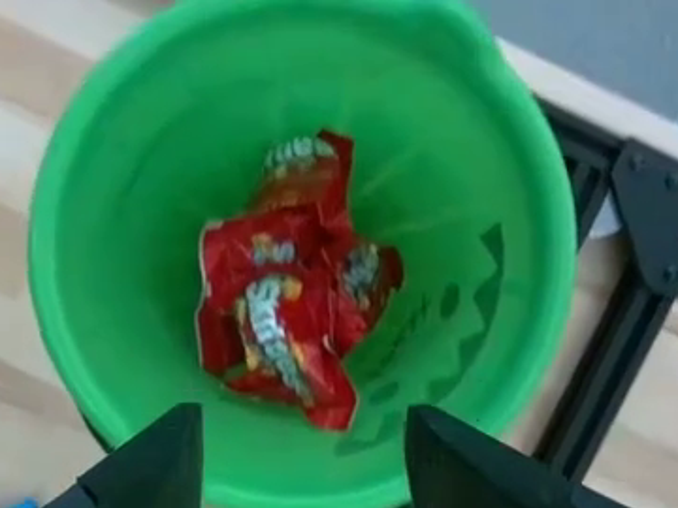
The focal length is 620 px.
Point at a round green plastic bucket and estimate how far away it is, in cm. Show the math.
Pixel: (87, 245)
Opposite edges: (29, 260), (575, 260)
Size in pixels = 575 - 29 = 546 px
Actual size ≈ 16.7 cm
Depth = focal length × actual size / size in pixels = 620 × 16.7 / 546 = 19.0 cm
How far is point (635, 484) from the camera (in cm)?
32.9
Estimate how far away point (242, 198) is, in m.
0.300
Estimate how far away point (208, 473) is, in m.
0.195
